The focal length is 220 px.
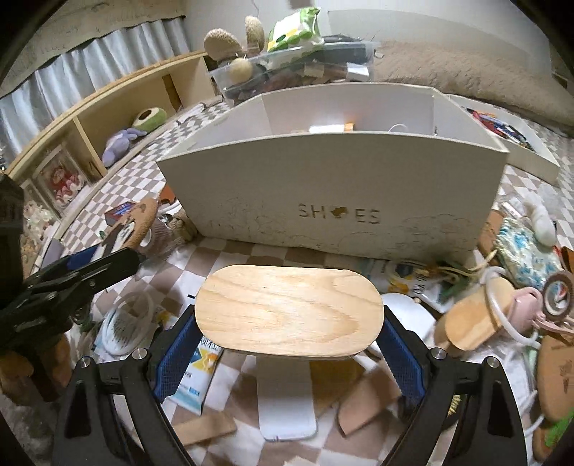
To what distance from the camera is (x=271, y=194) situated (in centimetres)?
17.6

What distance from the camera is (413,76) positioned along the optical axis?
560mm

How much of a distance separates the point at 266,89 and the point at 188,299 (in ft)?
1.42

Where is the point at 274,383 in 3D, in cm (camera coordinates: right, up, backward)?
(-1.0, -9.6, -13.4)

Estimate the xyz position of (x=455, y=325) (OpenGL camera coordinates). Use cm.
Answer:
(11.8, -5.6, -11.7)

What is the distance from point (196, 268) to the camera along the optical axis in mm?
236

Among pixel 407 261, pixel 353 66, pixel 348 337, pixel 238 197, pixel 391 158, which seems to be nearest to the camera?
pixel 348 337

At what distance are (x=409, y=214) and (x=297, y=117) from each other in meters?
0.31

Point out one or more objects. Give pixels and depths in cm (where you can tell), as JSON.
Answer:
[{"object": "blue flowered pouch", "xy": [523, 251]}, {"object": "oval wooden board", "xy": [288, 312], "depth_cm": 9.6}]

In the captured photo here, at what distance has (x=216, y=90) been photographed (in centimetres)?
87.8

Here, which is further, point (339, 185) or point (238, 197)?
point (238, 197)

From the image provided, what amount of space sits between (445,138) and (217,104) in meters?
1.01

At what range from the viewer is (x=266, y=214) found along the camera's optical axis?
19.7cm

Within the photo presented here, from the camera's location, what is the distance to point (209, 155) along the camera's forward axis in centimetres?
16.5

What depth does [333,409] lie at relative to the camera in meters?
0.12

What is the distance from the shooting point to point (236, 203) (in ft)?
0.66

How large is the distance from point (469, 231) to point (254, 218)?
18.9cm
